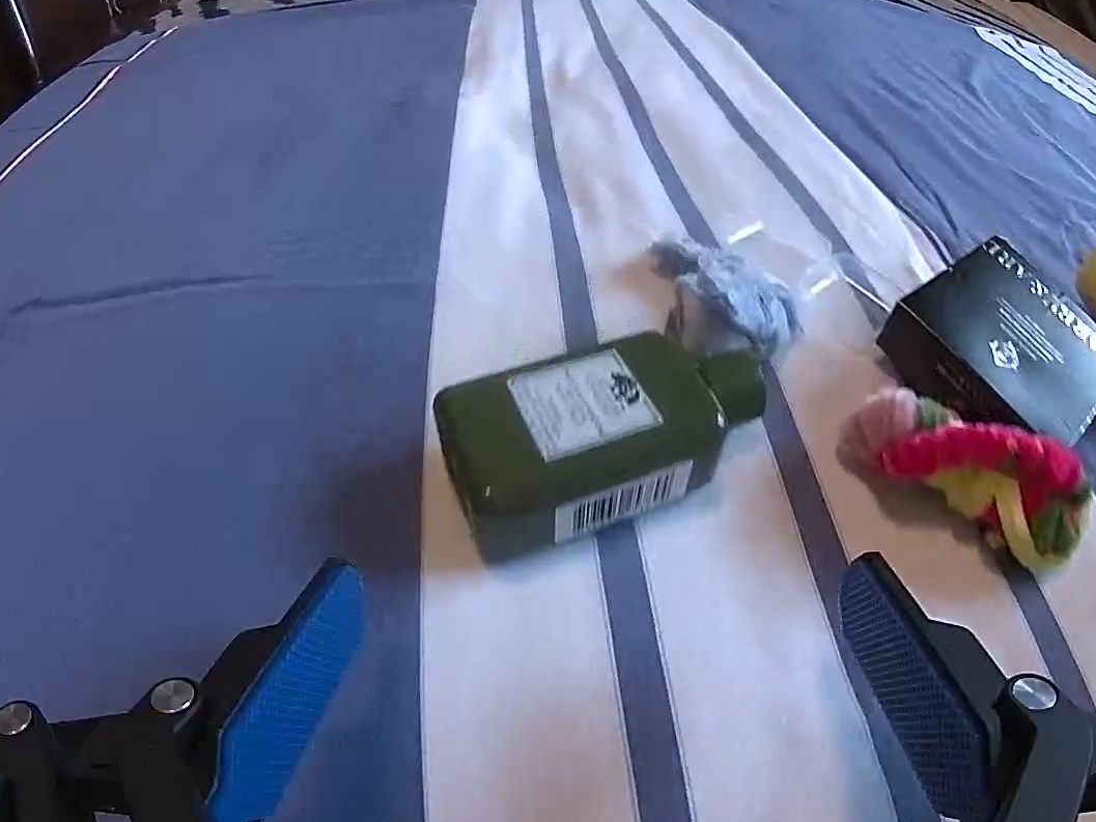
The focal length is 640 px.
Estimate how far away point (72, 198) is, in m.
0.27
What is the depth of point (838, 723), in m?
0.12
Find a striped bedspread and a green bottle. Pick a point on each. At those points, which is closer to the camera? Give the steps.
Striped bedspread: at (602, 803), depth ≈ 10.6 cm
Green bottle: at (562, 448), depth ≈ 13.6 cm
Comparison: 10.6 < 13.6
Answer: striped bedspread
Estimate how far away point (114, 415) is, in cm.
16.5
